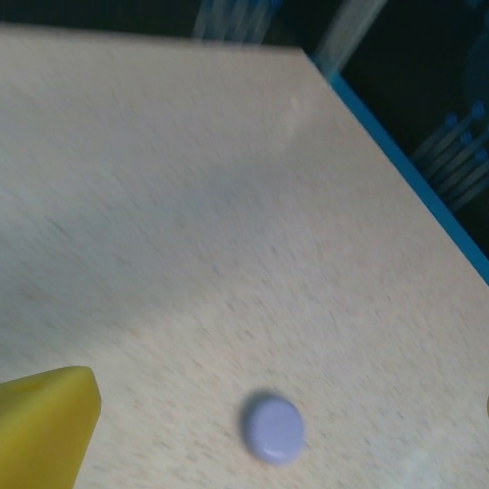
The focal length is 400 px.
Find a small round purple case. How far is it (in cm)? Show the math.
Pixel: (273, 428)
Endpoints: (241, 413), (303, 444)
Apparent size = √((303 - 241)² + (444 - 413)²) = 69 px
Physical size ≈ 5.5 cm
Distance = focal length · physical size / apparent size = 400 · 5.5 / 69 = 31.9 cm
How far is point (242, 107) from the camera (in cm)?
54.6
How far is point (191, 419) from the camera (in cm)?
29.9
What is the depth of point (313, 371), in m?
0.37
